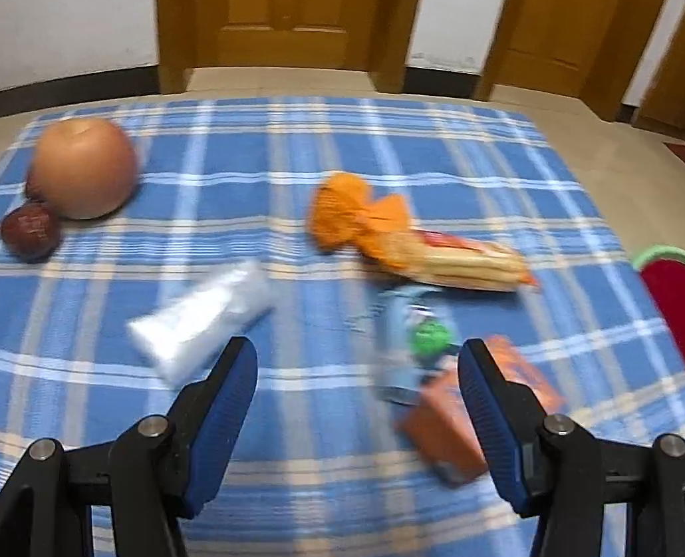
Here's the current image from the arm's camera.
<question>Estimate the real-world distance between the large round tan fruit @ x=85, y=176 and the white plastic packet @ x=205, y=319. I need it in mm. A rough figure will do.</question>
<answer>124 millimetres</answer>
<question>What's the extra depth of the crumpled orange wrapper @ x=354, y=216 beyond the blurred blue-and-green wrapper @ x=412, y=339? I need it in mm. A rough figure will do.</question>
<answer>47 millimetres</answer>
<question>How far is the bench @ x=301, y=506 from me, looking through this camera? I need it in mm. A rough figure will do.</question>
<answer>156 millimetres</answer>
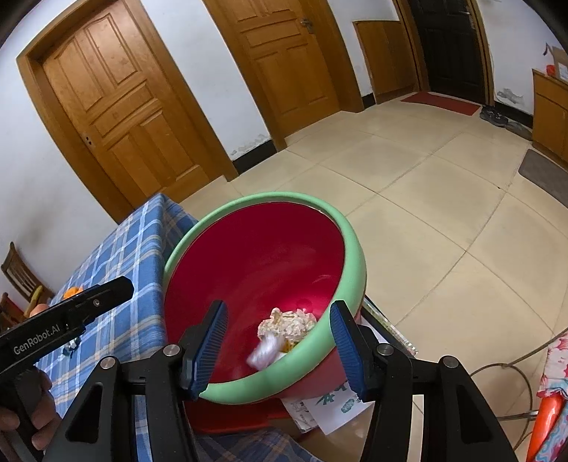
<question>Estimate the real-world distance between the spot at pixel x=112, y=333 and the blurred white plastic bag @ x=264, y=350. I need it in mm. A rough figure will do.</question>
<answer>241 millimetres</answer>
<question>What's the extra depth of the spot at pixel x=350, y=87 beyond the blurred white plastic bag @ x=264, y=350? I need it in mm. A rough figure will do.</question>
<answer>1370 millimetres</answer>
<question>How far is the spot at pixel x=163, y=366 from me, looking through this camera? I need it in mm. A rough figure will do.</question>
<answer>61 millimetres</answer>
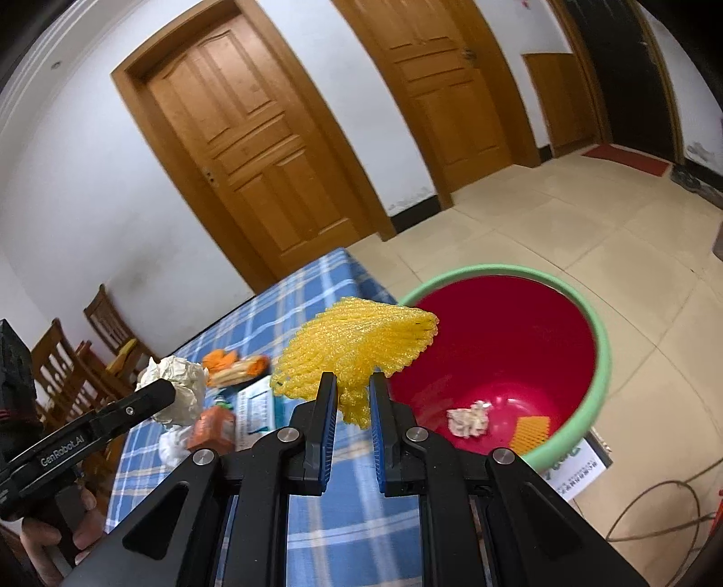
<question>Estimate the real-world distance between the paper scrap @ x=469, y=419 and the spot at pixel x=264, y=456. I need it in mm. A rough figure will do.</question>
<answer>385 millimetres</answer>
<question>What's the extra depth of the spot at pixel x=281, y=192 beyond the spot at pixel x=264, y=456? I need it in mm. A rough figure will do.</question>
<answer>1562 millimetres</answer>
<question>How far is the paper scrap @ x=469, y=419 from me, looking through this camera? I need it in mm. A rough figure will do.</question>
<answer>373 millimetres</answer>
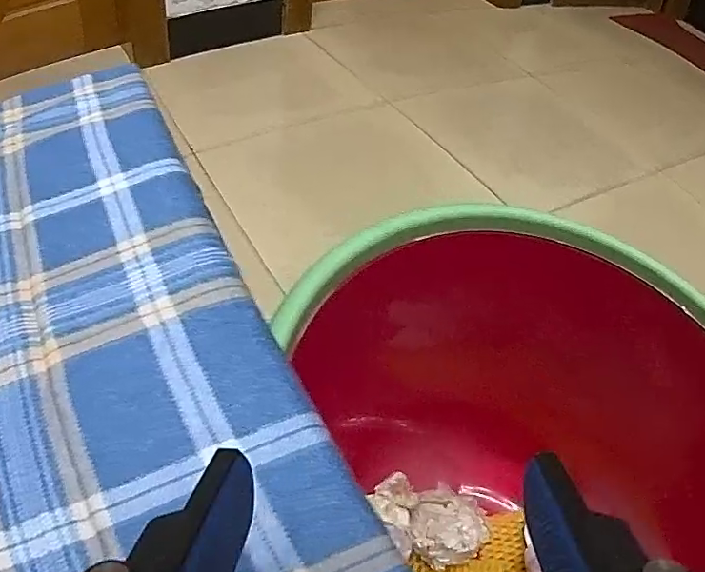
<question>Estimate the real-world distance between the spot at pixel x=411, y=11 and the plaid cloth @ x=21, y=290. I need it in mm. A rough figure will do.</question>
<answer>1877 millimetres</answer>
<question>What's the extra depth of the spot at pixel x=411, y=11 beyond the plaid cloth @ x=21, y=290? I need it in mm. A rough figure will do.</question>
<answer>1602 millimetres</answer>
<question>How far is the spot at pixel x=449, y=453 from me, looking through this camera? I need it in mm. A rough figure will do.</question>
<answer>409 millimetres</answer>
